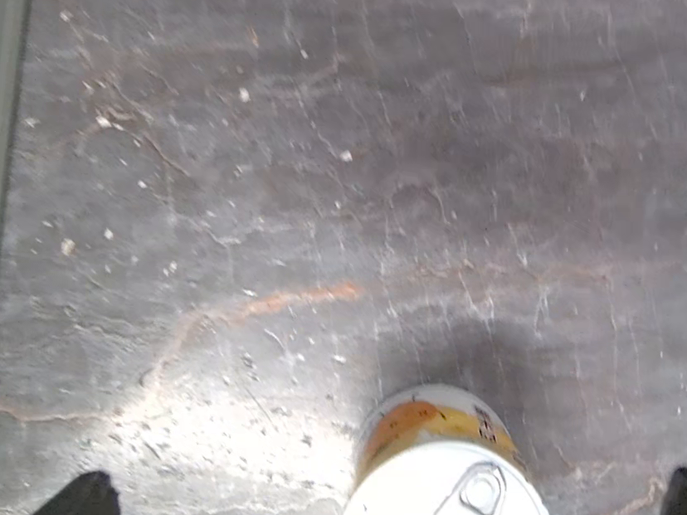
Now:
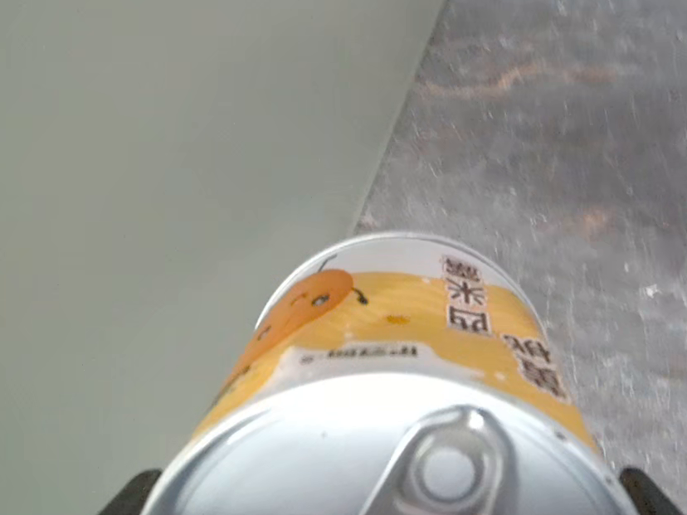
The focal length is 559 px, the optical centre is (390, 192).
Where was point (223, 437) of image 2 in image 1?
moved
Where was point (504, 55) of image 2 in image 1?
out of view
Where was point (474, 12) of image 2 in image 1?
out of view
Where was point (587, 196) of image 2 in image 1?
out of view
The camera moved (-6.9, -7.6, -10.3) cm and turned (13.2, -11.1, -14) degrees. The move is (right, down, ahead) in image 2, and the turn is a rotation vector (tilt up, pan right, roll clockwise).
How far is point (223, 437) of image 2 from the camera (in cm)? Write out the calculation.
Same point in image 1: it moved, so can't triangulate
Depth ≈ 7.0 cm
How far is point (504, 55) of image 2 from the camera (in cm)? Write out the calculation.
Same point in image 1: out of view, so can't triangulate
Depth ≈ 41.4 cm
